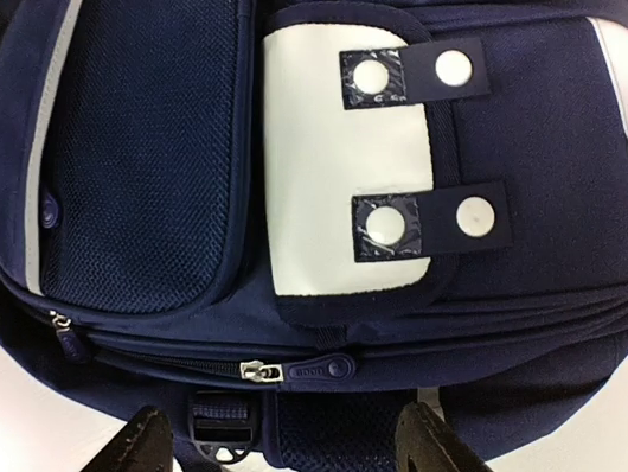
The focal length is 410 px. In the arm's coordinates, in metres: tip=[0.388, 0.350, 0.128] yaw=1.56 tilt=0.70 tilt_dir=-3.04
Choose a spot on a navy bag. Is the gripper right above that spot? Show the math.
Navy bag: at (284, 191)
Going straight down, the gripper lands at: (307, 384)
Gap right in the picture ≈ -0.007 m
Gap up in the picture ≈ 0.072 m
Picture right, in the arm's axes = (cos(yaw), sin(yaw)) = (cos(1.56), sin(1.56)) = (0.011, 1.000)
Picture up, in the arm's axes = (-sin(yaw), cos(yaw)) = (-1.000, 0.011)
Move = gap right · picture right + gap up · picture up = -0.007 · (0.011, 1.000) + 0.072 · (-1.000, 0.011) = (-0.072, -0.006) m
Target = tip + move = (0.388, 0.350) + (-0.072, -0.006) = (0.316, 0.344) m
Distance to move = √((-0.072)² + (-0.006)²) = 0.072 m
Lined up (within 0.02 m)? 0.072 ≥ 0.02, so no
